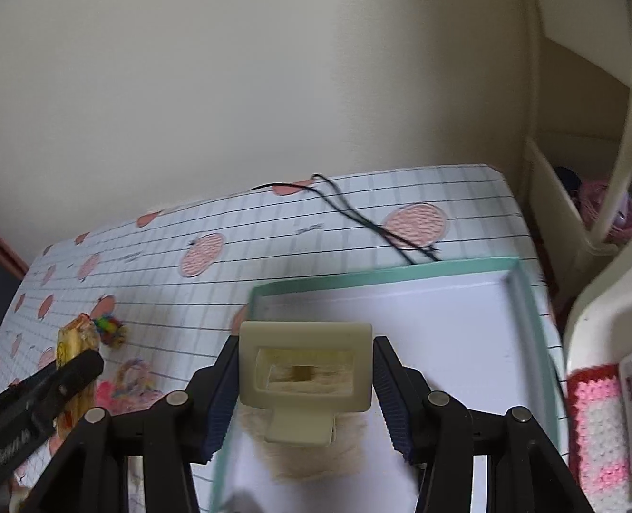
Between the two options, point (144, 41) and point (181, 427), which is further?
point (144, 41)

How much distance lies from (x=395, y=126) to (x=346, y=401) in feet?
1.232

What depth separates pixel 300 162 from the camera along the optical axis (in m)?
0.444

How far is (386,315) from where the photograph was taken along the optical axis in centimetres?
22.9

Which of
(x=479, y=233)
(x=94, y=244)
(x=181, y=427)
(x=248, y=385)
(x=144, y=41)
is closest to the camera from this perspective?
(x=181, y=427)

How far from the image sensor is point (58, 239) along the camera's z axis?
0.734 metres

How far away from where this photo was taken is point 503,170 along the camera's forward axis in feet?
1.238

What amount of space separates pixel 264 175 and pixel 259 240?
17.9 centimetres

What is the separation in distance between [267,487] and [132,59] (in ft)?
1.819

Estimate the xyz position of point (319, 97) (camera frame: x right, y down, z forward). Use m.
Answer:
(0.007, -0.216, 0.354)

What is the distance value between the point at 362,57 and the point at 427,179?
17.4cm

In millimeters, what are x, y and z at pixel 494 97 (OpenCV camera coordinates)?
(242, -215, 297)

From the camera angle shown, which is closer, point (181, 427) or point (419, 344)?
point (181, 427)

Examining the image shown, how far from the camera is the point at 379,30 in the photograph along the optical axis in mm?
267

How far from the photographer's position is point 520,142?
13.12 inches

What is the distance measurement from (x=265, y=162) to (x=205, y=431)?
1.444ft

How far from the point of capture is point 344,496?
0.491 ft

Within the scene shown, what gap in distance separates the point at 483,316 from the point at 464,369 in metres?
0.046

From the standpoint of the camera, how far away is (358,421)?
0.172m

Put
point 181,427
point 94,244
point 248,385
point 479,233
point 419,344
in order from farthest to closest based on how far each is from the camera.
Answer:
point 94,244, point 479,233, point 419,344, point 248,385, point 181,427

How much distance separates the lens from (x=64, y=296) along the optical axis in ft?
1.404

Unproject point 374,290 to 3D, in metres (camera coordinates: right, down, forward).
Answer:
(0.049, 0.028, 0.238)

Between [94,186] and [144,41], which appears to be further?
[94,186]
